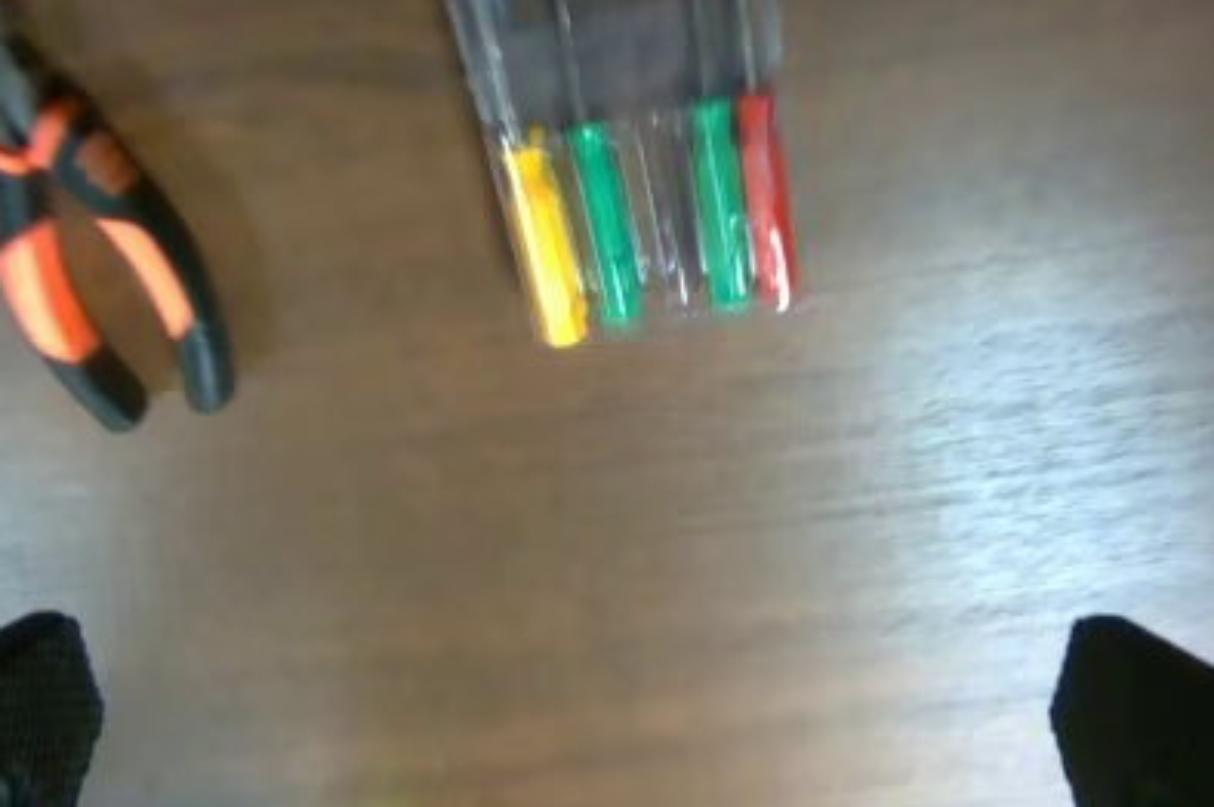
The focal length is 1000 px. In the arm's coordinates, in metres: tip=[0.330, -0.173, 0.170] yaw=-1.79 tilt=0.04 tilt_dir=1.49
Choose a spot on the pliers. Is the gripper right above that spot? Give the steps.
Pliers: at (41, 140)
Spot straight below the gripper: (601, 156)
Gap right in the picture ≈ -0.139 m
Gap up in the picture ≈ 0.003 m
Picture right, in the arm's axes = (cos(yaw), sin(yaw)) = (cos(-1.79), sin(-1.79)) = (-0.217, -0.976)
Picture up, in the arm's axes = (-sin(yaw), cos(yaw)) = (0.976, -0.217)
Move = gap right * picture right + gap up * picture up = -0.139 * (-0.217, -0.976) + 0.003 * (0.976, -0.217) = (0.033, 0.135) m
Target = tip + move = (0.330, -0.173) + (0.033, 0.135) = (0.363, -0.038) m
Length of the move = sqrt(0.033^2 + 0.135^2) = 0.139 m
Lined up (within 0.02 m)? 0.139 >= 0.02, so no
